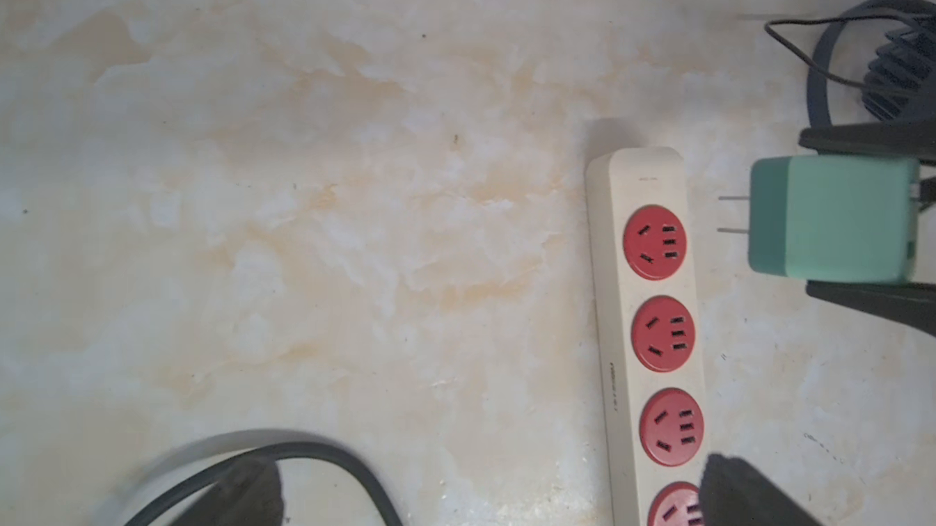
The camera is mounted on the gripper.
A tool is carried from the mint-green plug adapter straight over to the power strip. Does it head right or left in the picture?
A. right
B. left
B. left
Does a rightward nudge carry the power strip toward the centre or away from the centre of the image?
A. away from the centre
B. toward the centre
A. away from the centre
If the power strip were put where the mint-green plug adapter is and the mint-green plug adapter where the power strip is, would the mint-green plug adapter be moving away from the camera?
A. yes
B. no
A. yes
